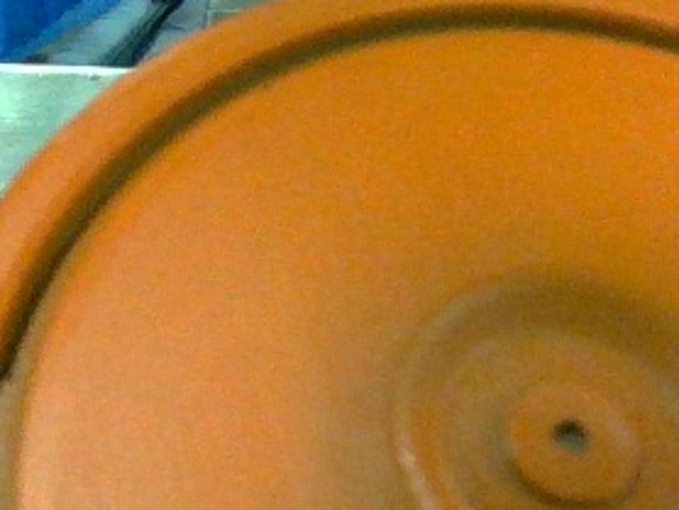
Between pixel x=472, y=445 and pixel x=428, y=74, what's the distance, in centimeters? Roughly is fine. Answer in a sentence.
The real-world distance between pixel x=472, y=445 and pixel x=428, y=74 is approximately 4 centimeters.
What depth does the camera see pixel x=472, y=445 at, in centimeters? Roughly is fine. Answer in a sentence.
The estimated depth of pixel x=472, y=445 from the camera is 8 centimeters.
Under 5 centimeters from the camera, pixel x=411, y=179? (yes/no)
no
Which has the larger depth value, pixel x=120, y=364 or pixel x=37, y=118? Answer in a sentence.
When pixel x=120, y=364 and pixel x=37, y=118 are compared by camera distance, the farther is pixel x=37, y=118.
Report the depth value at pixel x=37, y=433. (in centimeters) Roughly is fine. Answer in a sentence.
Pixel x=37, y=433 appears at a camera distance of 8 centimeters.
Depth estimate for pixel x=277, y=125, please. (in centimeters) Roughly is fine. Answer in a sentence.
In this image, the depth of pixel x=277, y=125 is roughly 10 centimeters.
